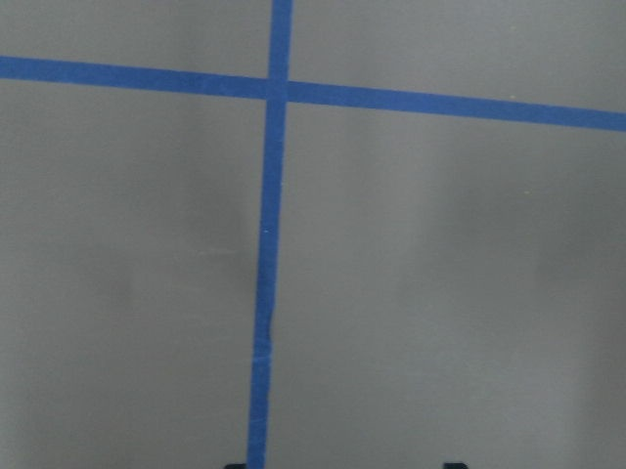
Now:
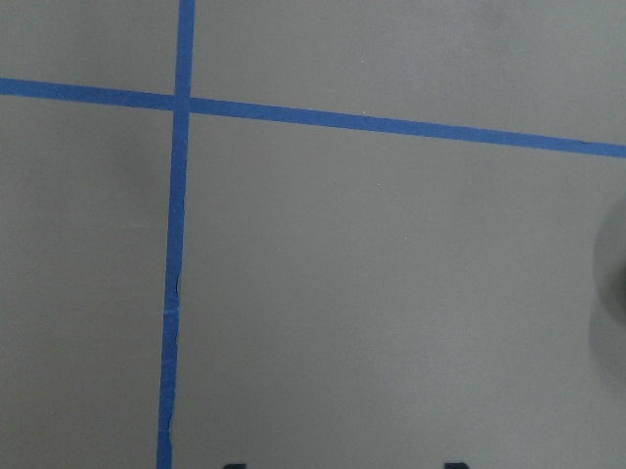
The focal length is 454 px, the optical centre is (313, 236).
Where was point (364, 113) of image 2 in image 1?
[513, 99]
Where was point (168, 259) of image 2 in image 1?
[258, 294]
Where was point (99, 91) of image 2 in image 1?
[170, 75]
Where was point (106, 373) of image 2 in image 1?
[182, 435]
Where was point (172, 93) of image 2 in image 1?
[265, 75]
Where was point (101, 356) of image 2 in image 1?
[176, 414]
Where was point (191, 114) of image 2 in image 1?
[287, 104]
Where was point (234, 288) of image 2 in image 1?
[339, 330]
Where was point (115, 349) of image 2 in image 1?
[193, 405]
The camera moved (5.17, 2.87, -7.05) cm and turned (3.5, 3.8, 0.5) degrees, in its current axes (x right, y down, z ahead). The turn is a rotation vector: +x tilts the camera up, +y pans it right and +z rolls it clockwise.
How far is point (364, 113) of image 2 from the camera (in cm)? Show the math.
Same point in image 1: (513, 99)
Lens distortion: small
Without the rotation = (513, 99) rotated by (-3.5, -3.8, -0.5) degrees = (474, 130)
Shift in x = 474 - 364 = 110 px
Pixels from centre = 474 - 313 = 161 px
Depth = (focal length * move right - pixels from centre * move ahead) / shift = (454 * 5.17 - 161 * (-7.05)) / 110 = (2347.18 - (-1135.05)) / 110 = 3482.23 / 110 = 31.7 cm
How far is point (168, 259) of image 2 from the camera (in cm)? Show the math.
Same point in image 1: (258, 294)
Lens distortion: small
Without the rotation = (258, 294) rotated by (-3.5, -3.8, -0.5) degrees = (227, 324)
Shift in y = 324 - 259 = 65 px
Pixels from centre = 324 - 236 = 88 px
Depth = (focal length * move down - pixels from centre * move ahead) / shift = (454 * 2.87 - 88 * (-7.05)) / 65 = (1302.98 - (-620.4)) / 65 = 1923.38 / 65 = 29.6 cm
